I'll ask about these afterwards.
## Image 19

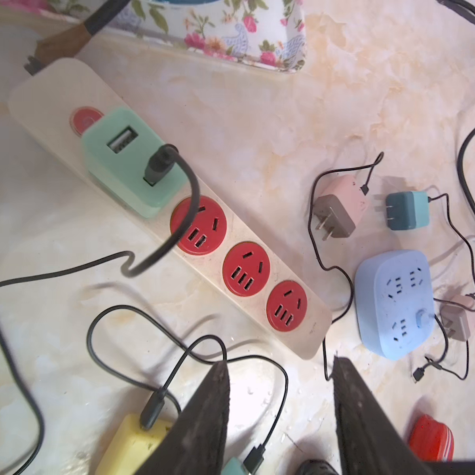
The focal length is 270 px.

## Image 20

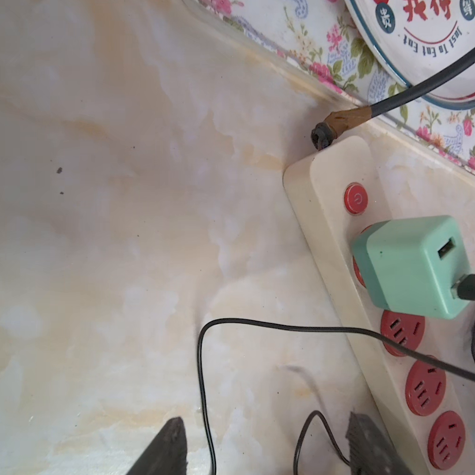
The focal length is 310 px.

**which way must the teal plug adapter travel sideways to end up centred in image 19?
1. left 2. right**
2.

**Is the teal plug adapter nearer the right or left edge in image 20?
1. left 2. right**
2.

